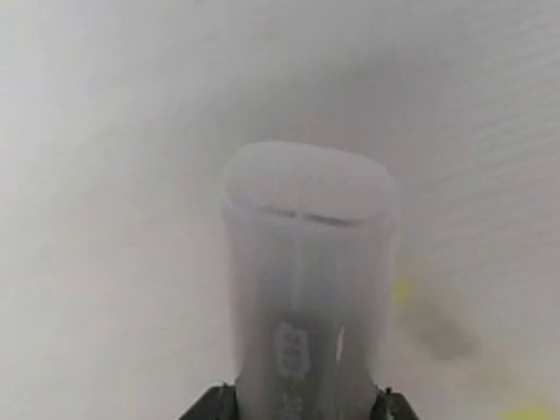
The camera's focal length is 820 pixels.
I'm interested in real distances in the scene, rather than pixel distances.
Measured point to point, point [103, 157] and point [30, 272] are 4.0 centimetres apart.
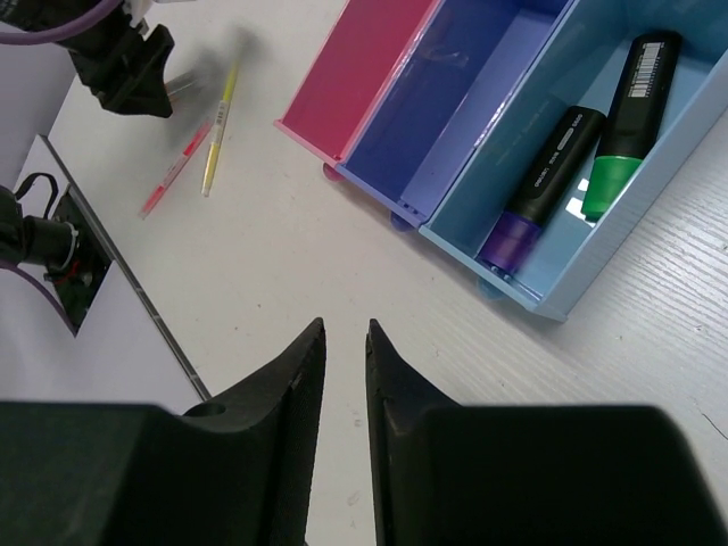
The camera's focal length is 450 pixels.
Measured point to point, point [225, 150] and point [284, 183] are 10.4 centimetres apart.
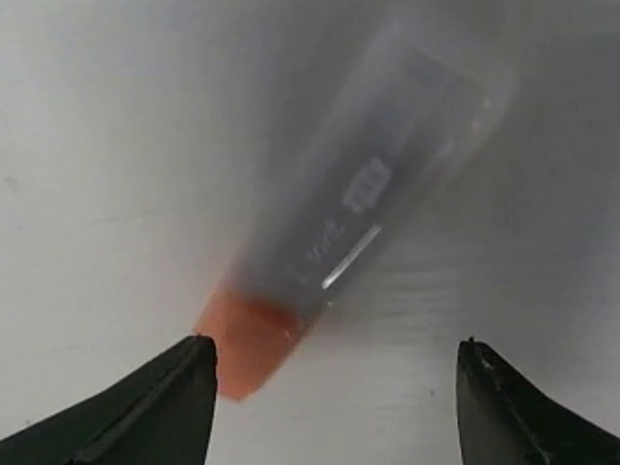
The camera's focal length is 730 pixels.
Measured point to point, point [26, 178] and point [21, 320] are 6.7 centimetres apart.
